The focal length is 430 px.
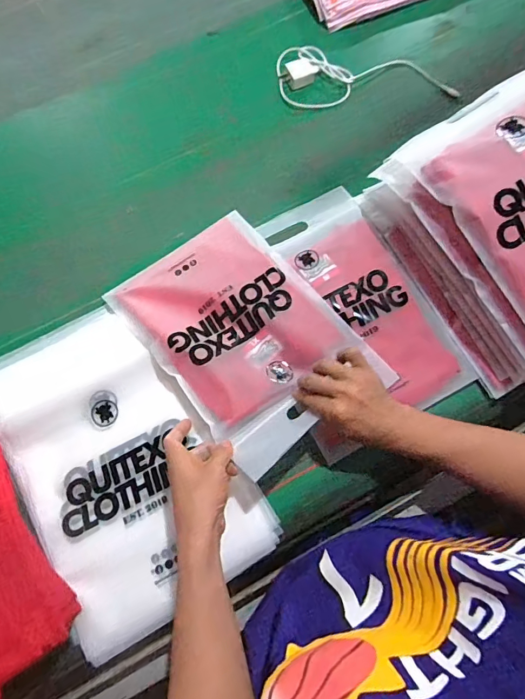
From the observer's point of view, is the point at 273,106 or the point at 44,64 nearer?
the point at 273,106

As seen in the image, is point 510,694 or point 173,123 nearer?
point 510,694

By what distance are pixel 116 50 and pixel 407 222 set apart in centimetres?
79.8

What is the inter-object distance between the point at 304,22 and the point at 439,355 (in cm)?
70.2

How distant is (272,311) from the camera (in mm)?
594

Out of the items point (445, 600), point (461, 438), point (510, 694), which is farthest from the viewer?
point (461, 438)

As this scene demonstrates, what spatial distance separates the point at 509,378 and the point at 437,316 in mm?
121

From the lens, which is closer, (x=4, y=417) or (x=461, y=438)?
(x=461, y=438)

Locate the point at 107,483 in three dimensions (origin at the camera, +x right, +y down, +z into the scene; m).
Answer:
(-0.205, 0.177, 0.570)

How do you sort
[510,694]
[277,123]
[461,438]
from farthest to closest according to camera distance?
[277,123] → [461,438] → [510,694]

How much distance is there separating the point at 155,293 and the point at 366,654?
488mm

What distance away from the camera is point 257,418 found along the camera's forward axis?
1.768ft

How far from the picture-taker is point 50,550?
0.54 metres

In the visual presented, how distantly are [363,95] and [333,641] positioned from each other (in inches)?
31.19

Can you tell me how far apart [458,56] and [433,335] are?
55.0 centimetres

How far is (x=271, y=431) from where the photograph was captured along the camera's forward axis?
520mm

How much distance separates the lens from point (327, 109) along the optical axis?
29.88 inches

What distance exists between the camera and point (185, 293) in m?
0.62

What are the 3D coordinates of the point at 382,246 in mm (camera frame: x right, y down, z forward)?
(179, -154, 645)

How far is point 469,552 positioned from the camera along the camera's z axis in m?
0.31

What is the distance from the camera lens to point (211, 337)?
590mm

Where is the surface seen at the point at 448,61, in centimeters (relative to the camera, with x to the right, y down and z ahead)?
(33.8, -52.4, 78.6)

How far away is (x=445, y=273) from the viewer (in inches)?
22.90
